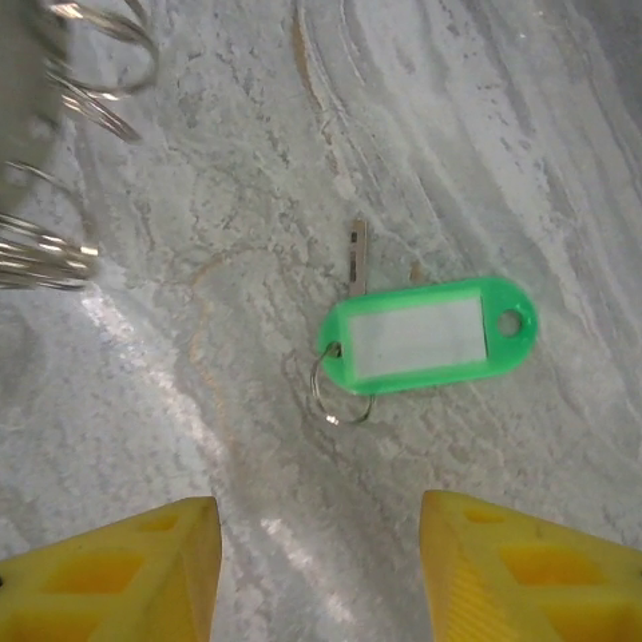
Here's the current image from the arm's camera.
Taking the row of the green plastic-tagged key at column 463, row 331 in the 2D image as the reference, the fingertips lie below it.
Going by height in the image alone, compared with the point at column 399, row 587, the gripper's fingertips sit higher.
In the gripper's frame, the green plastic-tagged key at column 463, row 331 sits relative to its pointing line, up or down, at 2.0 centimeters up.
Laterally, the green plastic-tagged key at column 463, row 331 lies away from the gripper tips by 3.2 centimeters to the right.
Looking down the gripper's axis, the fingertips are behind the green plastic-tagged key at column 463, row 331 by 3.6 centimeters.
